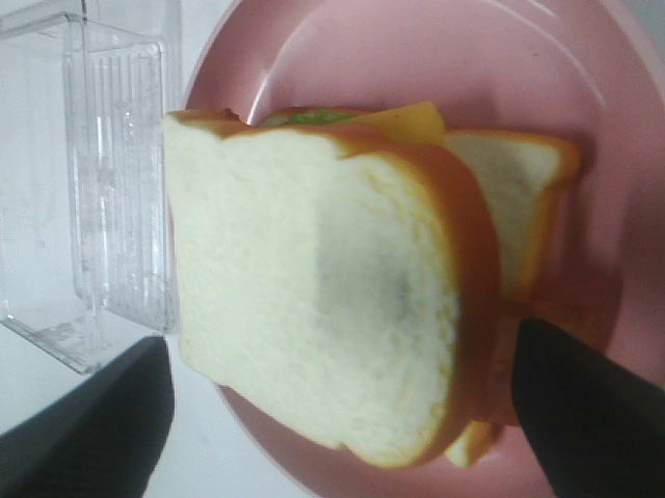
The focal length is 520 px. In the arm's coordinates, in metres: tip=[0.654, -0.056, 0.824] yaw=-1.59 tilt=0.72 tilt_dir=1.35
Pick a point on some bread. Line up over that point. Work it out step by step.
Bread: pixel (338, 251)
Spot straight below the gripper: (396, 328)
Offset right in the picture ≈ -0.020 m
Offset up in the picture ≈ 0.018 m
Picture right, in the arm's axes = (cos(yaw), sin(yaw)) = (cos(-1.59), sin(-1.59)) = (-0.019, -1.000)
Picture up, in the arm's axes = (-sin(yaw), cos(yaw)) = (1.000, -0.019)
Move = offset right × picture right + offset up × picture up = -0.020 × (-0.019, -1.000) + 0.018 × (1.000, -0.019) = (0.018, 0.020) m
Target = tip + move = (0.654, -0.056) + (0.018, 0.020) = (0.672, -0.036) m
Length of the move = √(0.018² + 0.020²) = 0.027 m
Lined up already (within 0.02 m)? 0.027 ≥ 0.02, so no
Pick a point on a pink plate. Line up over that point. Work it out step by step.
Pink plate: pixel (564, 67)
Spot straight below the gripper: (396, 328)
Offset right in the picture ≈ 0.021 m
Offset up in the picture ≈ 0.069 m
Picture right, in the arm's axes = (cos(yaw), sin(yaw)) = (cos(-1.59), sin(-1.59)) = (-0.019, -1.000)
Picture up, in the arm's axes = (-sin(yaw), cos(yaw)) = (1.000, -0.019)
Move = offset right × picture right + offset up × picture up = 0.021 × (-0.019, -1.000) + 0.069 × (1.000, -0.019) = (0.069, -0.022) m
Target = tip + move = (0.654, -0.056) + (0.069, -0.022) = (0.723, -0.078) m
Length of the move = √(0.069² + (-0.022)²) = 0.072 m
Lined up already (within 0.02 m)? 0.072 ≥ 0.02, so no
